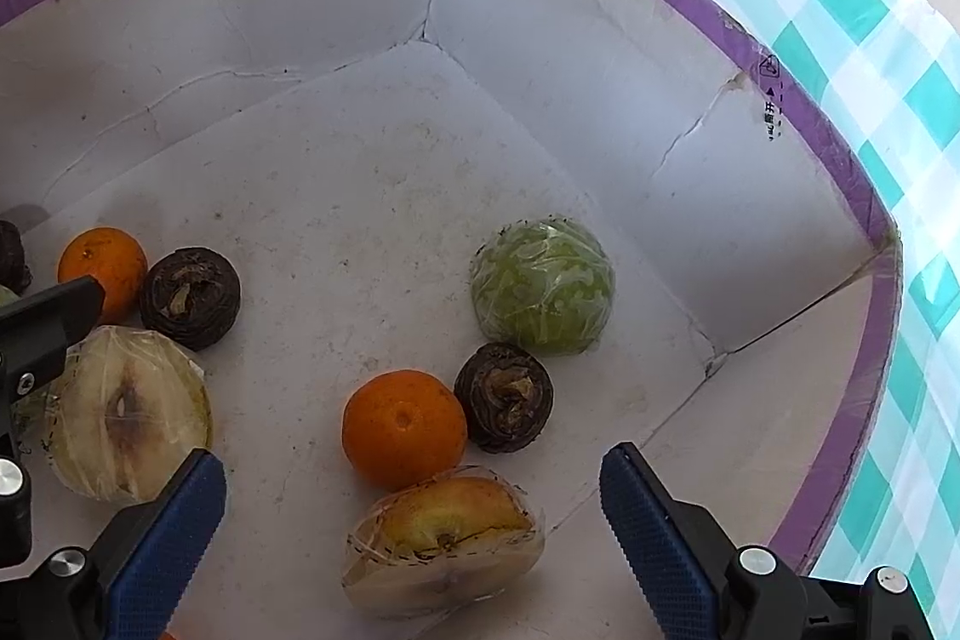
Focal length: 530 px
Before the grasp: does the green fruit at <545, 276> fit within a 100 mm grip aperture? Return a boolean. True
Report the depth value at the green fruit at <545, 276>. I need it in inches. About 7.4 in.
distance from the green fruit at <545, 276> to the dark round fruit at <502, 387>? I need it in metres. The distance is about 0.044 m.
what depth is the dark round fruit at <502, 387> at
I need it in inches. Roughly 7.1 in from the viewpoint.
